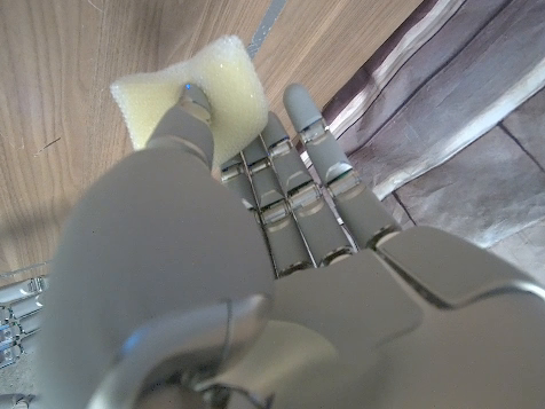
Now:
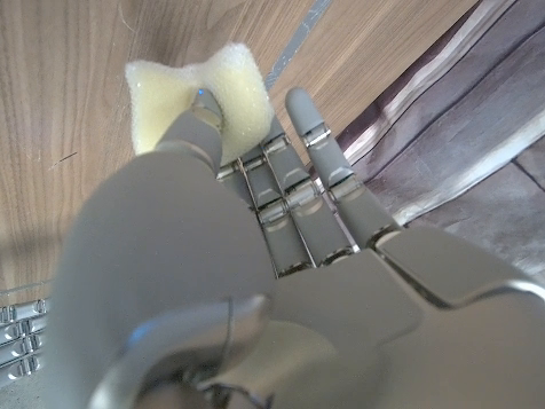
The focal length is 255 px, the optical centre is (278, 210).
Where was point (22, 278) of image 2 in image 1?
[25, 260]
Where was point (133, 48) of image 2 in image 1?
[103, 29]
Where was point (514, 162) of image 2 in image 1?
[500, 125]
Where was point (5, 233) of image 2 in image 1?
[0, 219]
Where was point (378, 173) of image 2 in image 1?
[367, 141]
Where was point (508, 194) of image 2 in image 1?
[493, 157]
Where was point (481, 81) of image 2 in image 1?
[471, 41]
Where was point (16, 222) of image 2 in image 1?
[10, 208]
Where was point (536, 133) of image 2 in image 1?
[523, 95]
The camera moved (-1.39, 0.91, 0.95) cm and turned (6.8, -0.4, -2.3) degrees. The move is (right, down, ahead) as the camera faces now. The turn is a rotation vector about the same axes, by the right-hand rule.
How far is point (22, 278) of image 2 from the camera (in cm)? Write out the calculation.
Same point in image 1: (25, 260)
Lens distortion: small
Corrected for the turn = (25, 260) rotated by (-6.8, 0.4, 2.3) degrees = (19, 281)
Shift in x = 19 - 22 = -3 px, too small to triangulate
Depth by eye: about 45.5 cm
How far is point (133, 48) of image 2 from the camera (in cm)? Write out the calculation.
Same point in image 1: (103, 29)
Lens distortion: small, but non-square pixels can throw off triangulation
Depth by eye: about 21.5 cm
